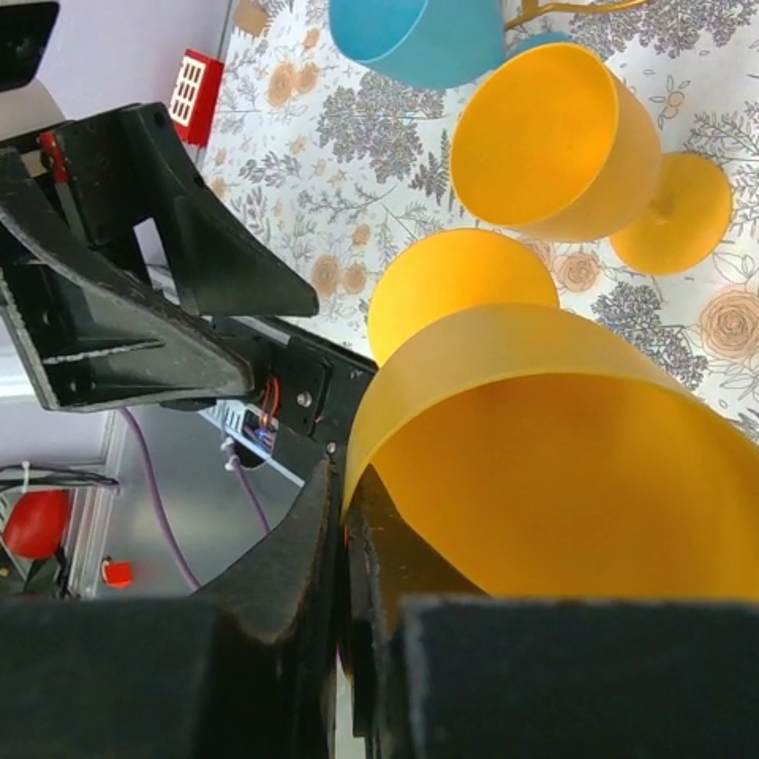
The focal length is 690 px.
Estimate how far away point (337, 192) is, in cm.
63.6
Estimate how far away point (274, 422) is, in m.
0.69
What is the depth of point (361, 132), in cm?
61.8
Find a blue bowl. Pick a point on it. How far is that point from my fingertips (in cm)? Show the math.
Where the fingertips would meet: pixel (345, 471), depth ~ 14.9 cm
Blue bowl: pixel (424, 40), depth ~ 36.7 cm
Forward = object depth - fingertip depth = 36.7 - 14.9 = 21.8 cm
Right of the fingertips ~ 4.1 cm
Down from the fingertips ~ -20.5 cm
Straight-line distance = sqrt(forward**2 + right**2 + down**2) = sqrt(21.8**2 + 4.1**2 + (-20.5)**2) = 30.2 cm
